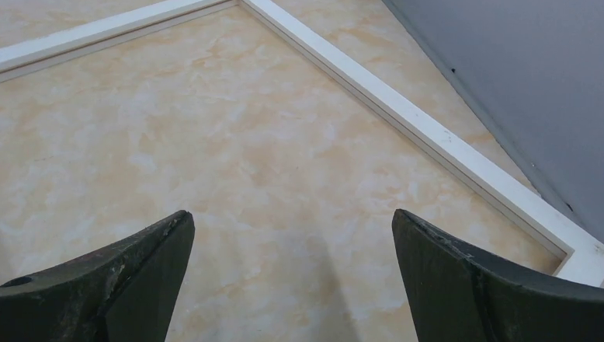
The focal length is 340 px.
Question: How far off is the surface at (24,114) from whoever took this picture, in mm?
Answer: approximately 279 millimeters

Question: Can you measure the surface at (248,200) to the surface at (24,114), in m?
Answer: approximately 0.209 meters

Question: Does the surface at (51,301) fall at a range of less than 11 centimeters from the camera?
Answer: yep

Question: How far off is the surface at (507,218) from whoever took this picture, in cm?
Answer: approximately 25.2 centimeters

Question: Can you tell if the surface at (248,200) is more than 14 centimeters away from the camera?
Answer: yep

